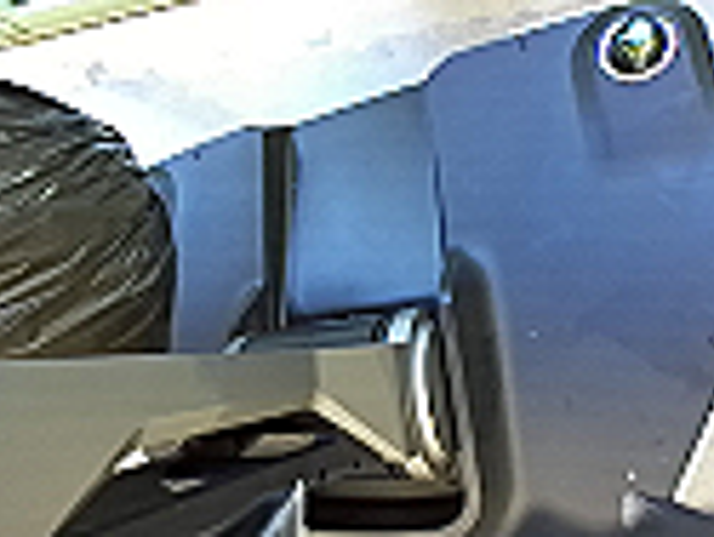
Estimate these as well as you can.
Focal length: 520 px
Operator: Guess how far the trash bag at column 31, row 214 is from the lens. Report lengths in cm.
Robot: Roughly 28.6 cm.
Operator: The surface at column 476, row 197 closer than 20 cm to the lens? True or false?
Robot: False
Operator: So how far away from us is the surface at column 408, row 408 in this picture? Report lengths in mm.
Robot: About 333 mm from the camera.
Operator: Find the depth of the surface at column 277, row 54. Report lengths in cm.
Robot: The camera is 85.8 cm from the surface at column 277, row 54.
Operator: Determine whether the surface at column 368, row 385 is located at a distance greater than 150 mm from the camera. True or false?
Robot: True
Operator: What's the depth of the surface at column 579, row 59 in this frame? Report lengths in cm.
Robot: Somewhere near 39.3 cm.
